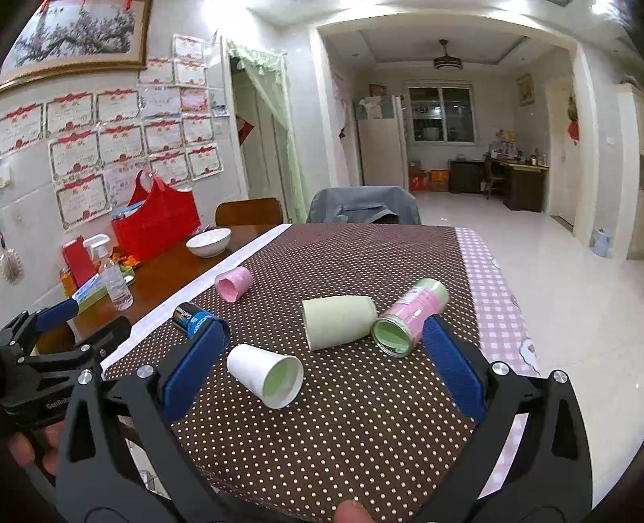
Q: What is the depth of the white cup at pixel column 265, row 375 relative to the small pink cup at pixel column 233, row 283, as seen from the camera: closer or farther?
A: closer
Q: From the camera's view, to reach the pale green cup at pixel column 338, row 322, which way must the small pink cup at pixel column 233, row 283 travel horizontally?
A: right
Q: Along the camera's depth axis, is the pale green cup at pixel column 338, row 322 closer or farther than the small pink cup at pixel column 233, row 283?
A: closer
Q: With fingers that open to 10 cm, is the small pink cup at pixel column 233, row 283 narrow enough for the gripper to close around it? True or false?
A: True.
Q: Direction in the image for moving the small pink cup at pixel column 233, row 283 to the white cup at pixel column 265, row 375? Answer up or down.
A: down
Q: Is the pale green cup at pixel column 338, row 322 broader than 4 cm? True or false?
A: True.
